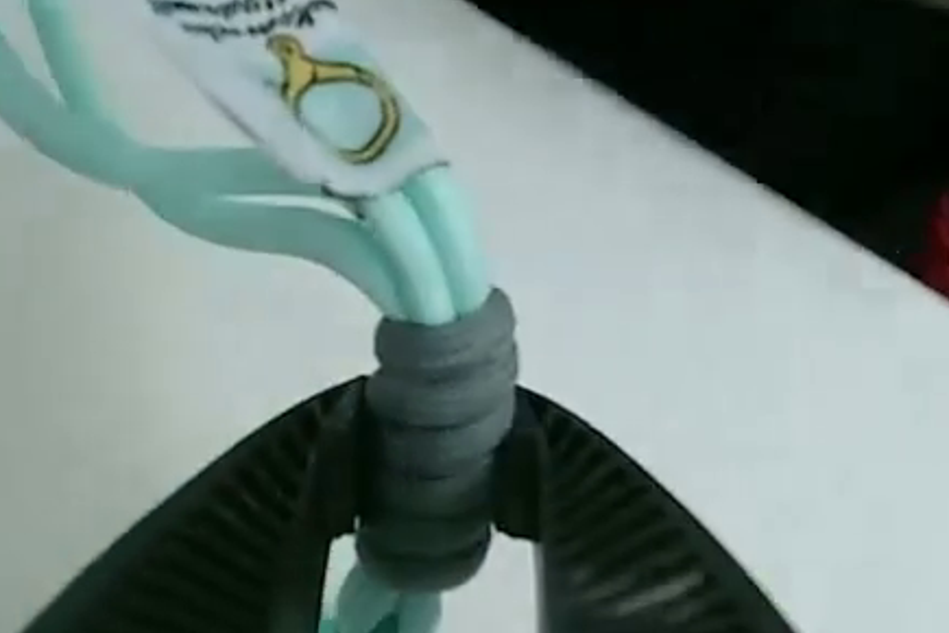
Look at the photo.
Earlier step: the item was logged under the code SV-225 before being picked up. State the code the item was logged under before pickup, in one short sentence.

The item was logged under the code SV-225.

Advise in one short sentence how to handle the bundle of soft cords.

Keep a gentle, steady grip around the wrapped section and avoid tugging on the loose strands or the tag.

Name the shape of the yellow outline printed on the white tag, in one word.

Ring

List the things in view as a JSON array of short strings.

["mint-green cords", "white tag with a yellow printed design", "grey coiled wrap", "black gripper fingers", "white surface", "dark area", "red patch"]

